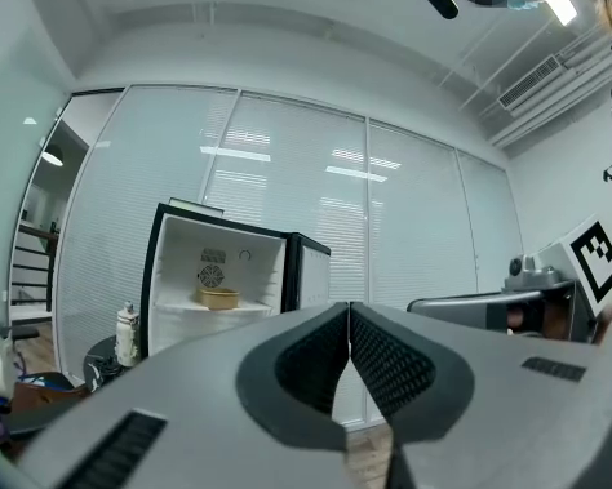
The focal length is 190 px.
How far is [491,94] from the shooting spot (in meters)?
1.354

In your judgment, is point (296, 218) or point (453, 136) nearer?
point (296, 218)

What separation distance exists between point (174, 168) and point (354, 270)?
4.390 feet

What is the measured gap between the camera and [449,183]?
1.453m

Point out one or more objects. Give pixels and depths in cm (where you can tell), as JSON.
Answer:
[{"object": "tan container", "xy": [221, 298], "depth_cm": 58.3}, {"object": "white bottle", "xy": [128, 336]}]

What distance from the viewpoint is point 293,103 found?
51.96 inches

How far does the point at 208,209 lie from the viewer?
1.896 feet

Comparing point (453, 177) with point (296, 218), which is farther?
point (453, 177)

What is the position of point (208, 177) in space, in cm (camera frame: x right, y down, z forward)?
(-62.9, -40.1, 115.7)

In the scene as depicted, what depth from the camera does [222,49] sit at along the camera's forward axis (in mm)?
1263

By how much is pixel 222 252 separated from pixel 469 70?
10.052 ft

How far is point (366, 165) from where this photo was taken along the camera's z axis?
52.60 inches

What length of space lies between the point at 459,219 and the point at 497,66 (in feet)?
6.880

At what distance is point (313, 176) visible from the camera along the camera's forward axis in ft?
4.152

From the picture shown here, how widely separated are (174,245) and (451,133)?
8.315 ft

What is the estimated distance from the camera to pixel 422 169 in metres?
1.420

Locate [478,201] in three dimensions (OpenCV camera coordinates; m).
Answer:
(1.754, -0.383, 1.485)

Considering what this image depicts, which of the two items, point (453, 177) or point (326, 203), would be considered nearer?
point (326, 203)
